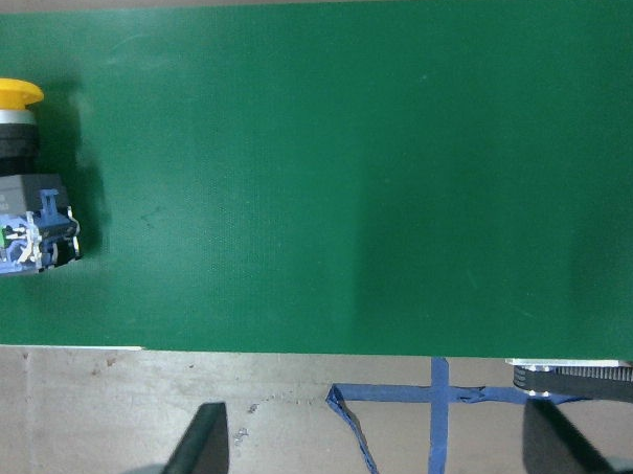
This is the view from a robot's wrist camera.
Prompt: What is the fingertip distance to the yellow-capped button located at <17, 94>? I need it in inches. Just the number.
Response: 7.5

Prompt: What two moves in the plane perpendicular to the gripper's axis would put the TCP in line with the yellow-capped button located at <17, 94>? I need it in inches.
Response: 5.7 left / 4.4 up

